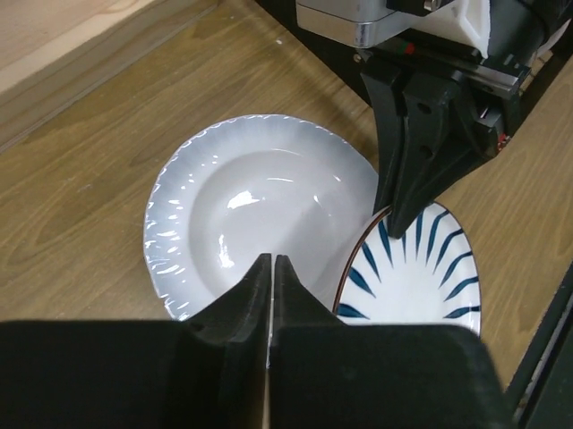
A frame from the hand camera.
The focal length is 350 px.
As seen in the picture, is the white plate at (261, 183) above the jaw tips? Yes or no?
Yes.
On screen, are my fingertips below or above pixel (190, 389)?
Above.
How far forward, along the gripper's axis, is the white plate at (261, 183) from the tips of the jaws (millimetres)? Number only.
138
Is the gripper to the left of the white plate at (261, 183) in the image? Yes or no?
No.
